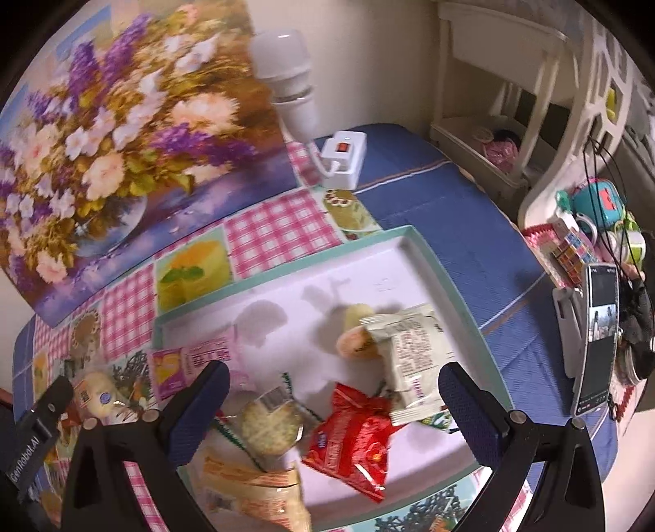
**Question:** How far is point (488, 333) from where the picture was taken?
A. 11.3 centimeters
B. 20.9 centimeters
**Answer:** B

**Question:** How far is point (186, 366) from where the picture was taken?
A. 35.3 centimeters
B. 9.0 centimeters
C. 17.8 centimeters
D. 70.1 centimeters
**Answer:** C

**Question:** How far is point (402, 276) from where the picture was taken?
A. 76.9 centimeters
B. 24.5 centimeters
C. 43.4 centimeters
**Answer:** B

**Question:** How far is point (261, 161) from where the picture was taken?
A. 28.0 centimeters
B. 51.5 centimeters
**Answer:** A

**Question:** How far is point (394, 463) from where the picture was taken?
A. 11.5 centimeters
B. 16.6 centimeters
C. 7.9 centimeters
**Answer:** B

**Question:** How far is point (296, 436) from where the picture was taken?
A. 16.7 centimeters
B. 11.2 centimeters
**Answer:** A

